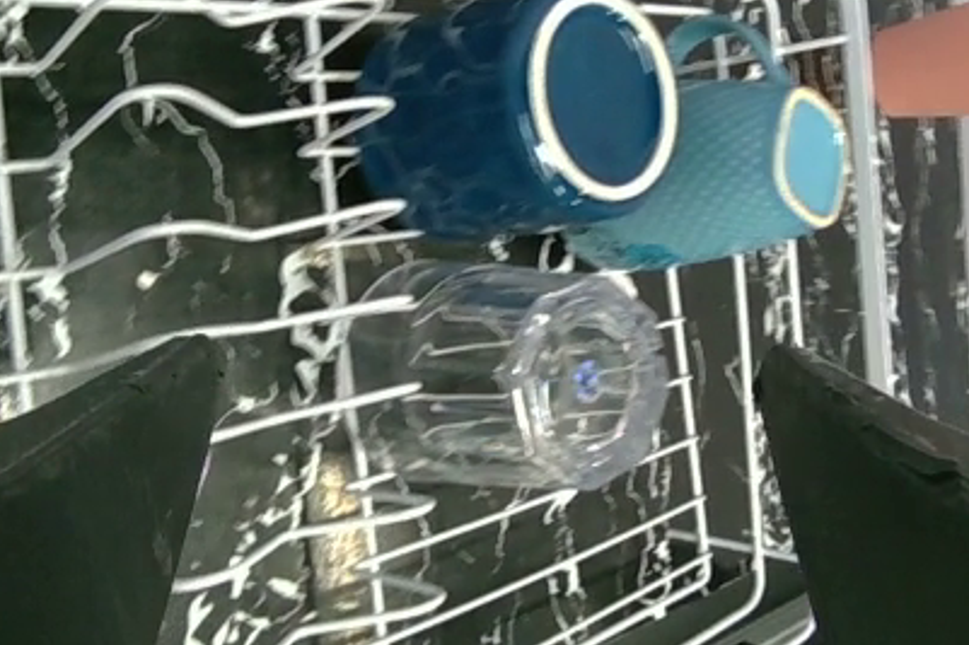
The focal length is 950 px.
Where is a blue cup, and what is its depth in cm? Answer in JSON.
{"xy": [530, 121], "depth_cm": 28.8}
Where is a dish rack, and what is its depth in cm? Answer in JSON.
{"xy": [30, 1], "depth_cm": 29.3}
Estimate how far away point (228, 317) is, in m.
0.34
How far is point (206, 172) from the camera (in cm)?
33.2
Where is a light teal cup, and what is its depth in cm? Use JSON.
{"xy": [755, 177], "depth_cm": 34.7}
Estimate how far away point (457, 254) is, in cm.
40.3
